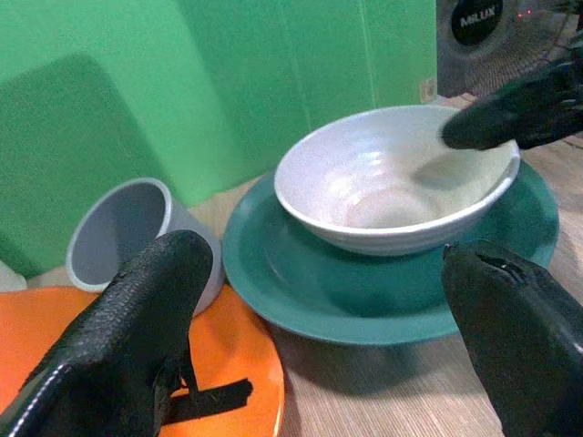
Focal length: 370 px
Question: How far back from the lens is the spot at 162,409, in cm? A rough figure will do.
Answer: 7 centimeters

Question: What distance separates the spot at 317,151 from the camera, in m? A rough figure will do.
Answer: 0.30 meters

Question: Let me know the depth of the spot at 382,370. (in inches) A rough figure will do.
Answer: 9 inches

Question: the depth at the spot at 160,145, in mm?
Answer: 365 millimeters

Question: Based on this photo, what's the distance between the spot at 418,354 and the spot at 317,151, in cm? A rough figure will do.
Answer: 17 centimeters

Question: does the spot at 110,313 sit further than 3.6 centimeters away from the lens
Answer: yes

